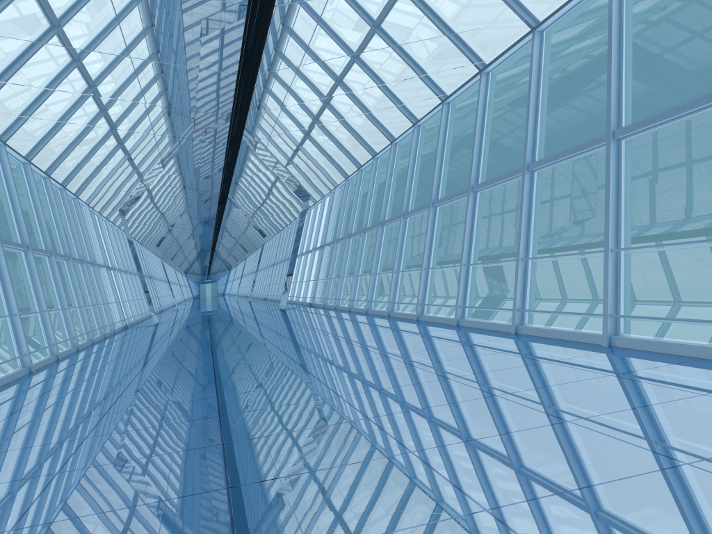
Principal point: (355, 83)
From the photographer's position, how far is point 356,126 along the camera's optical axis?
13.0 m

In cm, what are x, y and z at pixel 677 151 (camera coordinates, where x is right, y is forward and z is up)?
(2502, 4581, -532)

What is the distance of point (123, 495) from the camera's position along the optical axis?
312cm

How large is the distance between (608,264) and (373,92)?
16.7 ft

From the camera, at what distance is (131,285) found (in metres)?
21.8

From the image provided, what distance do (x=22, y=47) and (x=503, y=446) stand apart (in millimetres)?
6824

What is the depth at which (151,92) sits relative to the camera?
8.51 meters

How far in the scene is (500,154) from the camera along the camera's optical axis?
3784 cm

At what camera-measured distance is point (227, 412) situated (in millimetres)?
4913

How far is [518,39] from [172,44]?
19.1 ft

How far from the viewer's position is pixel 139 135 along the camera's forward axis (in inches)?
435

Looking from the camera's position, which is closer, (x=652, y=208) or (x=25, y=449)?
(x=25, y=449)

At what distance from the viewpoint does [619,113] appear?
7064 mm

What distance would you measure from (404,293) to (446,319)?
1892 centimetres

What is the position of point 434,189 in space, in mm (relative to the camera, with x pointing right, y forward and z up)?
(1671, 12572, -2262)

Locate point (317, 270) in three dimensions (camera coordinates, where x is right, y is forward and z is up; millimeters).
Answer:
(-2513, 38340, -12197)

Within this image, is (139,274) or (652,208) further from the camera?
(652,208)

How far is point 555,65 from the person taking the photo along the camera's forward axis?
4543 cm

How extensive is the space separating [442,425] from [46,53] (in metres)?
6.27

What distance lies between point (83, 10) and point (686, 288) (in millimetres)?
46803

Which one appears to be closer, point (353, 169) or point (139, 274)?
point (353, 169)

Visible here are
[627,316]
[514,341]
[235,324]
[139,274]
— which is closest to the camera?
[627,316]

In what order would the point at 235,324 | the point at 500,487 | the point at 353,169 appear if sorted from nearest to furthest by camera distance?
1. the point at 500,487
2. the point at 235,324
3. the point at 353,169
